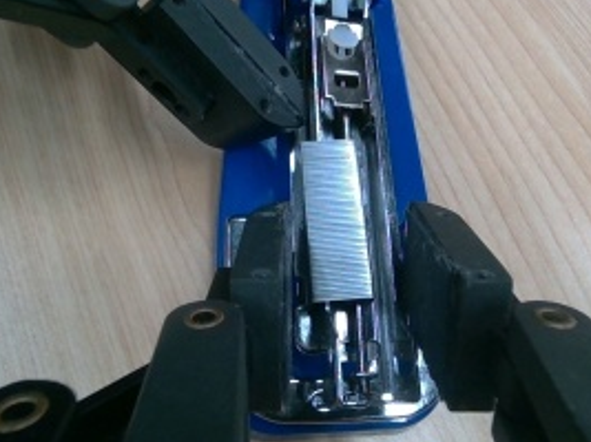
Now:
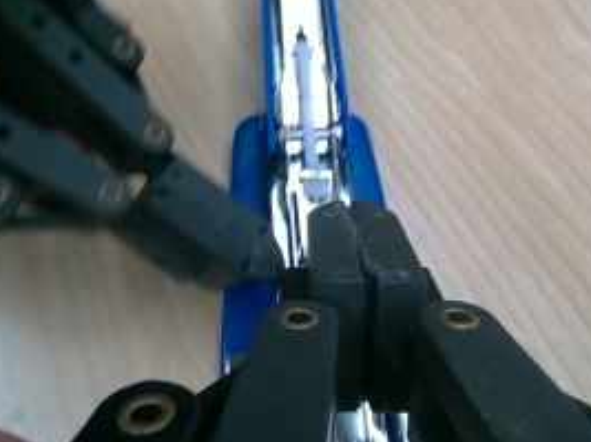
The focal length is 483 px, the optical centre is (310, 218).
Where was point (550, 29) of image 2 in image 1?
out of view
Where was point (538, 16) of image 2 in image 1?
out of view
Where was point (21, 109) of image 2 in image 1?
out of view
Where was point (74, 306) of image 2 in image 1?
[44, 157]
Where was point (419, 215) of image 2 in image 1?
[436, 102]
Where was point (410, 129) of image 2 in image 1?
[432, 11]
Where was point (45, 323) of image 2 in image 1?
[9, 174]
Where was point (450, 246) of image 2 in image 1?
[467, 137]
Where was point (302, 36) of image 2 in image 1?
out of view
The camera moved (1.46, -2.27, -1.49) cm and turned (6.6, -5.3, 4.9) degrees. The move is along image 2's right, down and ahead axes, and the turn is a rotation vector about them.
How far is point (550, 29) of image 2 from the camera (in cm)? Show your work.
Match in image 1: out of view, so can't triangulate
Depth ≈ 21.7 cm
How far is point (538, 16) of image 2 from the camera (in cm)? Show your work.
Match in image 1: out of view, so can't triangulate
Depth ≈ 22.1 cm
